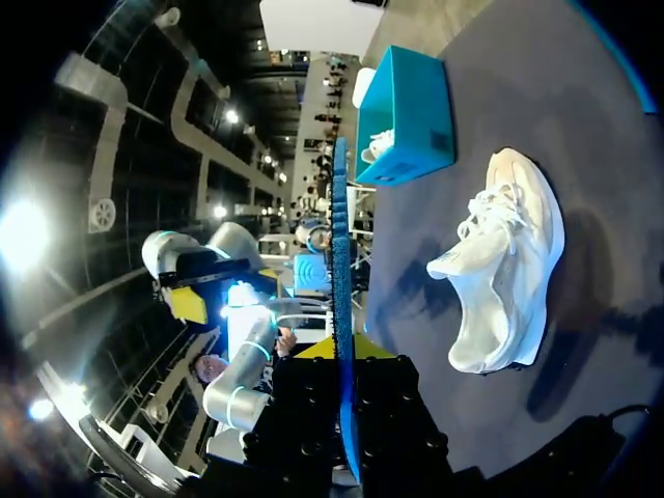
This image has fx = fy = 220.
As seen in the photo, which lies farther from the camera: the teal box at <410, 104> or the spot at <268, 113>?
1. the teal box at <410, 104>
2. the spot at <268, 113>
2.

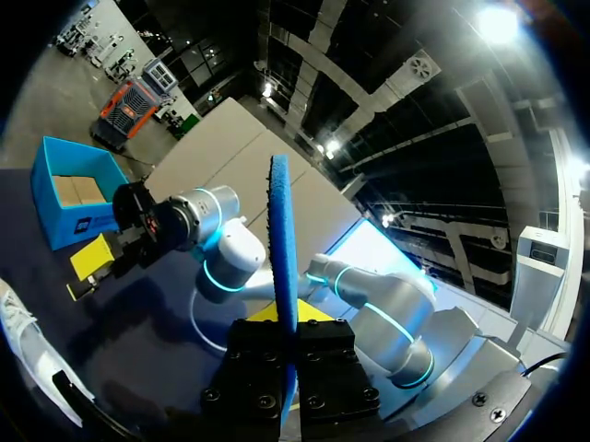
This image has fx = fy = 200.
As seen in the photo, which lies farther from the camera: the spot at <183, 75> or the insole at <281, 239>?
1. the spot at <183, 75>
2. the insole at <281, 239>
1.

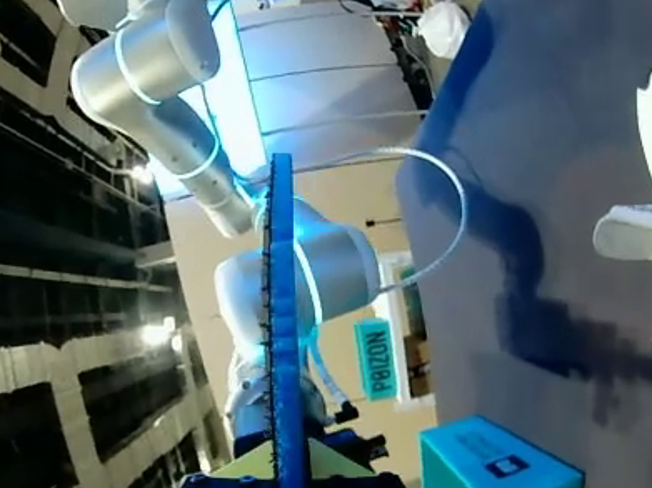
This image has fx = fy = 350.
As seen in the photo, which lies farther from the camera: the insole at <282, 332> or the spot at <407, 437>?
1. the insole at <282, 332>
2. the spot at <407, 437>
2.

